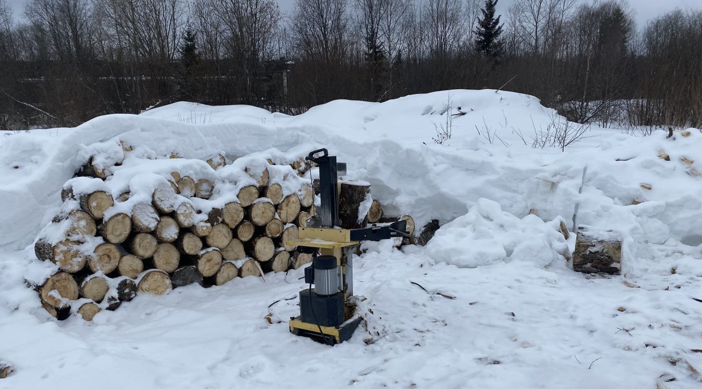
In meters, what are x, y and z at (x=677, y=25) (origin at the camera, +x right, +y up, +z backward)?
(14.99, 7.76, -18.86)

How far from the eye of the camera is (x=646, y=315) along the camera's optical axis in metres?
3.19

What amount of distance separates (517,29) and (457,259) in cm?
2287

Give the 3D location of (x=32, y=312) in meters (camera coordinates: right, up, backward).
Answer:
(-2.69, -1.00, -3.46)

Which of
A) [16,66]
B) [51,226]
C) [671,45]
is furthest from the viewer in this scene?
[16,66]

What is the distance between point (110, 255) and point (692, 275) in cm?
576

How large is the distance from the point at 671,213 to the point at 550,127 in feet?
13.0

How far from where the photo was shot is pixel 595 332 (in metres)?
3.05

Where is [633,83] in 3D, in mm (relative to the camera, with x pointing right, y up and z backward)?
(9223, 3616, -13391)

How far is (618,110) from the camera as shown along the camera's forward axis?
11.5 m

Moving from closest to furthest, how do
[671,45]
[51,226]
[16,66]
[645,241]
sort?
[51,226], [645,241], [671,45], [16,66]

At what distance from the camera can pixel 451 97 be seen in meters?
10.9

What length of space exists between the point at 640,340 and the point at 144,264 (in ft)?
14.4

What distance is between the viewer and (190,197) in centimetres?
458

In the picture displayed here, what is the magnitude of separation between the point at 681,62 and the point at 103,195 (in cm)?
1357

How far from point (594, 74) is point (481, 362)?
14.1m

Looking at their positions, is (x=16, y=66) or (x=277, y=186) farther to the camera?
(x=16, y=66)

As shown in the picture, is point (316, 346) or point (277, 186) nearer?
point (316, 346)

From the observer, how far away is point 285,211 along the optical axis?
524 cm

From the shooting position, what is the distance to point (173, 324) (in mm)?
3697

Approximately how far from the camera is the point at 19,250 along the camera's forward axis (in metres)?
3.94

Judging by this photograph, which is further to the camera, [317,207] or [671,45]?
[671,45]

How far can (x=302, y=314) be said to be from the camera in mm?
3293
